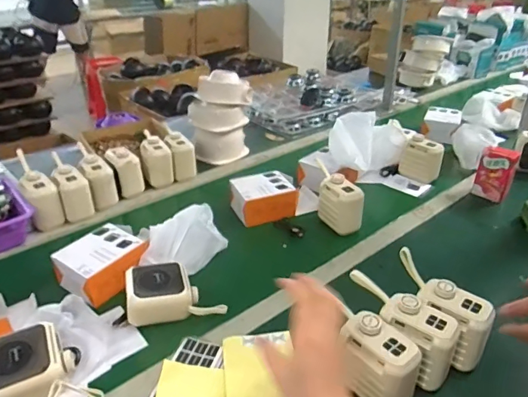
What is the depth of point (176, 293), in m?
0.626
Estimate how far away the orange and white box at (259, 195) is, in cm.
89.5
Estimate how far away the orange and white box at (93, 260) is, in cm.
70.7
